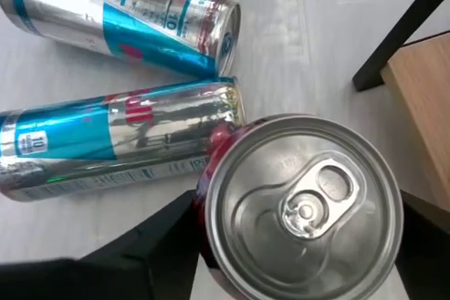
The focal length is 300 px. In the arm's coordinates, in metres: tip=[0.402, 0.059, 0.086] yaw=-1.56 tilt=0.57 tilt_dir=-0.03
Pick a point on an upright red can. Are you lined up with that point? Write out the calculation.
Upright red can: pixel (301, 209)
Going straight down, the gripper lands at: (290, 208)
Error right in the image ~ -0.001 m
Error up in the image ~ -0.002 m
Image right, in the arm's axes = (cos(yaw), sin(yaw)) = (cos(-1.56), sin(-1.56)) = (0.011, -1.000)
Image up, in the arm's axes = (-sin(yaw), cos(yaw)) = (1.000, 0.011)
Move = error right * image right + error up * image up = -0.001 * (0.011, -1.000) + (-0.002) * (1.000, 0.011) = (-0.002, 0.001) m
Goal = tip + move = (0.402, 0.059) + (-0.002, 0.001) = (0.400, 0.060) m
Distance to move = sqrt((-0.002)**2 + 0.001**2) = 0.002 m
Lined up (within 0.02 m)? 0.002 < 0.02, so yes
